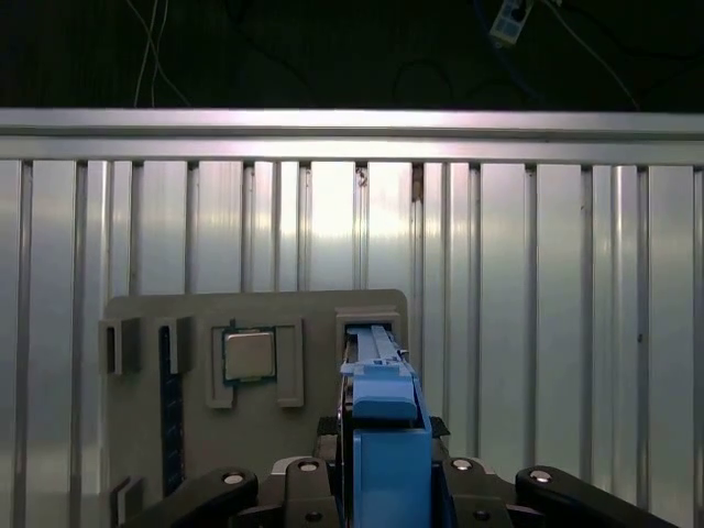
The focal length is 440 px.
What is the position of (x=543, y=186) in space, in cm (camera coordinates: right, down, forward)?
(13.9, -5.9, 31.0)

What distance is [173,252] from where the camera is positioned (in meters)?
0.310

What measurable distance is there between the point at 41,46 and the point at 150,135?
47.31 inches

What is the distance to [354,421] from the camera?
0.413 ft

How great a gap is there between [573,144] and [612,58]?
1.091 meters

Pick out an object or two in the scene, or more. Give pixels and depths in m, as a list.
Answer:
- disk (380,369): 0.141 m
- grey holder (319,315): 0.298 m
- small square chip (250,354): 0.288 m

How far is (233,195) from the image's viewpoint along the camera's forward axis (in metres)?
0.310

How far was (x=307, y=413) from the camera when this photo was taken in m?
0.296

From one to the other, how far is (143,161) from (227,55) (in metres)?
0.967

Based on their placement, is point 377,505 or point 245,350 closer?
point 377,505

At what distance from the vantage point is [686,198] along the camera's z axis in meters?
0.308

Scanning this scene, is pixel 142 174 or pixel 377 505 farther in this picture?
pixel 142 174

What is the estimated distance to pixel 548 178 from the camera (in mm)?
310

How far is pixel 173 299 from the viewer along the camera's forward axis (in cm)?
29.9

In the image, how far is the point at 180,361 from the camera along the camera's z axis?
0.916 feet

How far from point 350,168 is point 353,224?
0.040 metres

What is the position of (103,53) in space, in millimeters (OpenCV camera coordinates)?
(-657, -577, 1156)

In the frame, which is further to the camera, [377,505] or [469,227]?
[469,227]
